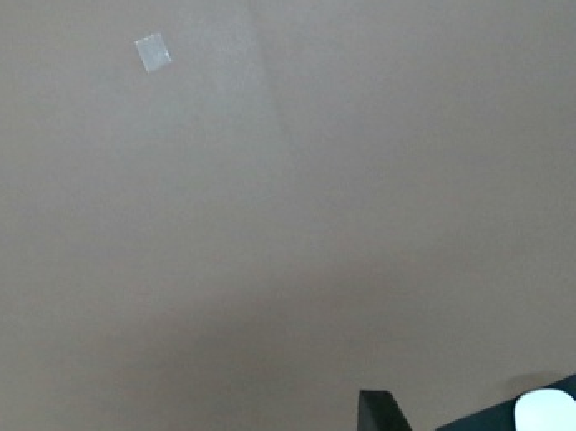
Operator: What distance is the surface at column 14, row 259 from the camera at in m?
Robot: 0.568 m.
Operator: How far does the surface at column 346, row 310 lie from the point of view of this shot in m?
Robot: 0.590 m.
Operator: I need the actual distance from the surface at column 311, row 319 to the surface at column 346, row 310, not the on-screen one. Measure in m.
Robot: 0.032 m.
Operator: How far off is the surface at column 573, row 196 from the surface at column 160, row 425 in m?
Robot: 0.419 m.
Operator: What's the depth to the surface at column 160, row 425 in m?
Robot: 0.591 m.
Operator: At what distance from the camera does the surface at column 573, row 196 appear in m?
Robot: 0.592 m.
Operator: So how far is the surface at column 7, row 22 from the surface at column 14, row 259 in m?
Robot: 0.217 m.
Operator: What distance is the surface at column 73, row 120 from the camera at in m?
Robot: 0.559 m.
